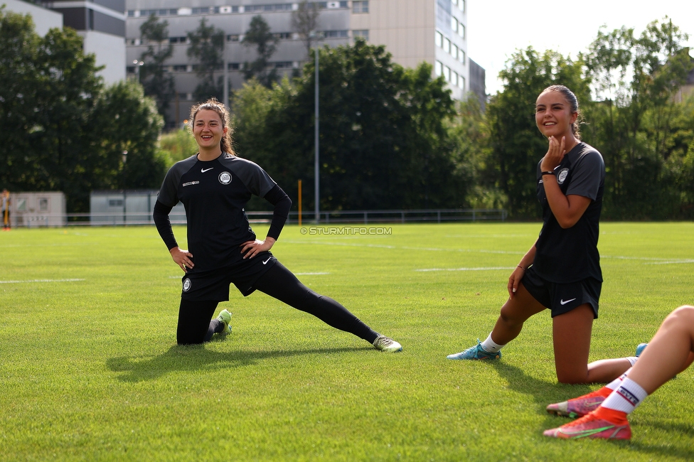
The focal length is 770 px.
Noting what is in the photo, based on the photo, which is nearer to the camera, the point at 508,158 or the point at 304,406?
the point at 304,406

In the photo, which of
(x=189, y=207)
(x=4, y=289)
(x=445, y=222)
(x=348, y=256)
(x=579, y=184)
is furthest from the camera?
(x=445, y=222)

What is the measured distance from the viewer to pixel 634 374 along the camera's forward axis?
3098 millimetres

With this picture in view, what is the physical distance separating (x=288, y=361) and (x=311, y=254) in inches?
448

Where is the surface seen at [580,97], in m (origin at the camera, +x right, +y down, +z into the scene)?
(15.72, -9.02, 51.84)

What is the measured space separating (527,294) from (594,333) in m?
1.70

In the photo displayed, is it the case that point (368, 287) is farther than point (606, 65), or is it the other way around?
point (606, 65)

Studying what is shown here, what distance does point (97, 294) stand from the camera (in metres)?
8.76

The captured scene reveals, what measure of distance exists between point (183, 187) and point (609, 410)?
3.42 meters

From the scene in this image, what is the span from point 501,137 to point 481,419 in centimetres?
5027

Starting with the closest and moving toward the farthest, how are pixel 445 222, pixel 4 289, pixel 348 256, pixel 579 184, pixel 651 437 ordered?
pixel 651 437, pixel 579 184, pixel 4 289, pixel 348 256, pixel 445 222

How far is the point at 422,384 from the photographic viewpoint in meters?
4.15

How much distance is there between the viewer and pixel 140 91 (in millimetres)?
52062

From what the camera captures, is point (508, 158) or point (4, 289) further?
point (508, 158)

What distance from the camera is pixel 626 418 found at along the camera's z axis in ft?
10.3

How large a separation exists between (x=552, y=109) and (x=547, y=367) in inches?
61.4

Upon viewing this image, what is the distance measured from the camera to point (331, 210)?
4984 cm

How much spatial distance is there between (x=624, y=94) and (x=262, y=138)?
80.1ft

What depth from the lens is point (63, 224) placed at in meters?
42.7

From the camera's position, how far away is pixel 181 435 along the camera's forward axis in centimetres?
326

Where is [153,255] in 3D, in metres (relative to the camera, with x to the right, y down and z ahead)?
(-4.07, 0.52, 16.17)

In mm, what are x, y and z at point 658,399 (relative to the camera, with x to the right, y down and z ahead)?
(1542, 835, 3809)

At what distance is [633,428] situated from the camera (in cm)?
331
